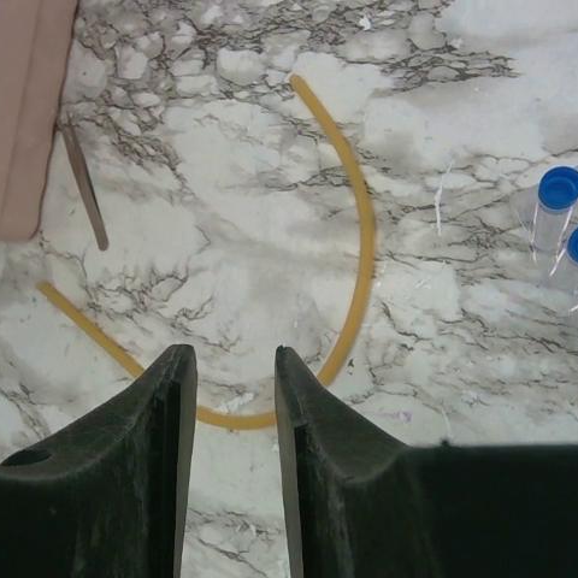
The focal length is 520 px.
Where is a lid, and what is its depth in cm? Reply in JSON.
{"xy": [559, 189], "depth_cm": 17.2}
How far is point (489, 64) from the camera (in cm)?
26.7
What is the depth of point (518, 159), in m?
0.256
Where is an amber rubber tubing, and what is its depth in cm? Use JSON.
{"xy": [233, 422], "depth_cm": 31.3}
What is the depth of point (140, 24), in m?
0.384
